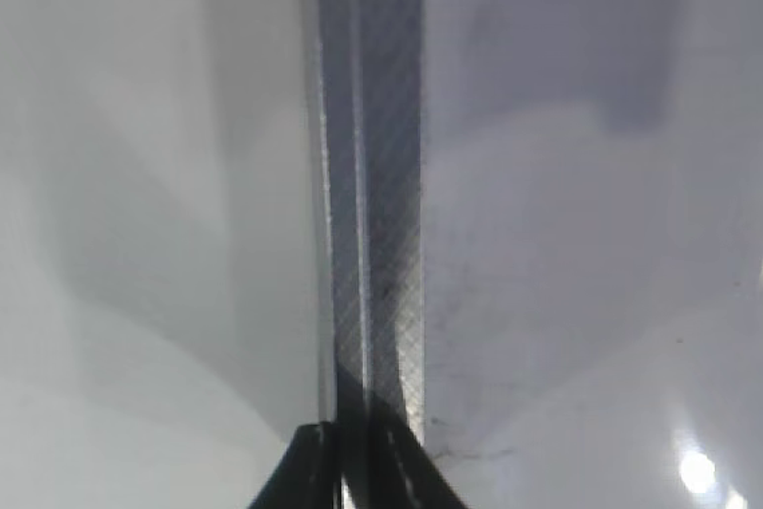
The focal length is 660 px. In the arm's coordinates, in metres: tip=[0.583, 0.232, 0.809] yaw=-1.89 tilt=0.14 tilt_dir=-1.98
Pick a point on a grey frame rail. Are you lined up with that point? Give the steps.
Grey frame rail: at (375, 268)
Spot straight below the gripper: (348, 447)
Offset right in the picture: about 0.005 m
Offset up in the picture: about 0.035 m
Picture right, in the arm's axes = (cos(yaw), sin(yaw)) = (cos(-1.89), sin(-1.89)) = (-0.314, -0.949)
Picture up, in the arm's axes = (-sin(yaw), cos(yaw)) = (0.949, -0.314)
Move = offset right * picture right + offset up * picture up = 0.005 * (-0.314, -0.949) + 0.035 * (0.949, -0.314) = (0.032, -0.016) m
New position = tip + move = (0.583, 0.232) + (0.032, -0.016) = (0.615, 0.216) m
Distance to move = sqrt(0.032^2 + (-0.016)^2) = 0.036 m
Lined up (within 0.02 m)? 0.036 >= 0.02, so no
